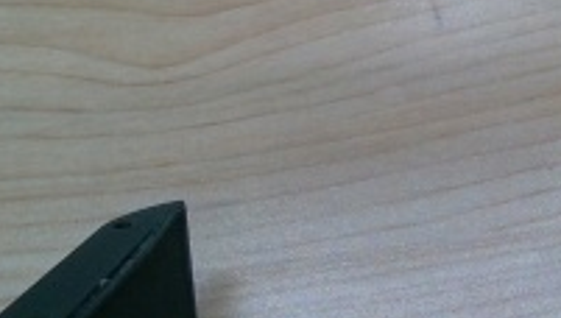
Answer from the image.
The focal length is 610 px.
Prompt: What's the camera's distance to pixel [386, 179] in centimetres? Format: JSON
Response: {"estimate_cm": 11.6}

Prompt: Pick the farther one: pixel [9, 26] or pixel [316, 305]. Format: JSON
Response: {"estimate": "pixel [9, 26]"}

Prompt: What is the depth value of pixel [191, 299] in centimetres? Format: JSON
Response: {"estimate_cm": 9.3}

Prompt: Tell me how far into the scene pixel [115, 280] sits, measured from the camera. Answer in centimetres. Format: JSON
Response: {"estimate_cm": 7.3}

